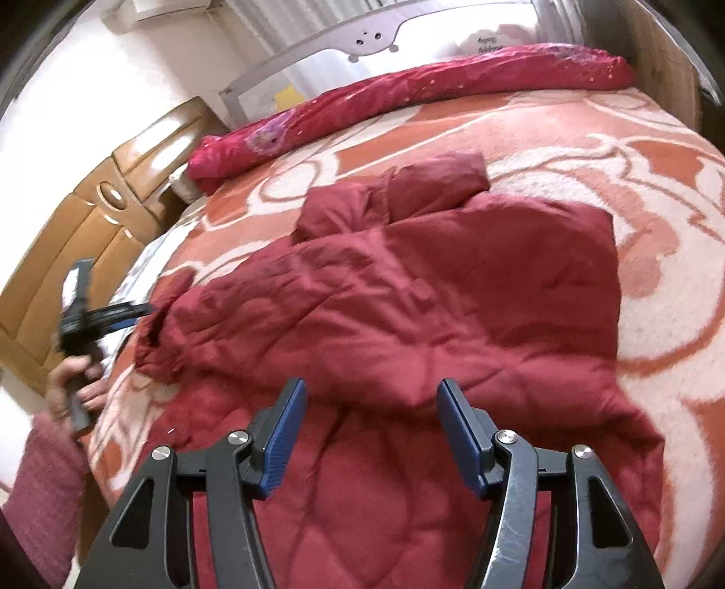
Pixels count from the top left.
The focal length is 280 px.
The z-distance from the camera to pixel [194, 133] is 112.8 cm.
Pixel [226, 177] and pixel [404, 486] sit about 124.2 cm from each other.
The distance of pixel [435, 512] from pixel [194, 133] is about 183.4 cm.
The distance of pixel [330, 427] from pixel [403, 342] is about 7.4 cm.
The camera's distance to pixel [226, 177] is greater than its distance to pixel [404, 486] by 84.4 cm.
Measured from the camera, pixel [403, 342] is 17.5 cm away.
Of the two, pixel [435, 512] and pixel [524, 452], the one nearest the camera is pixel [524, 452].
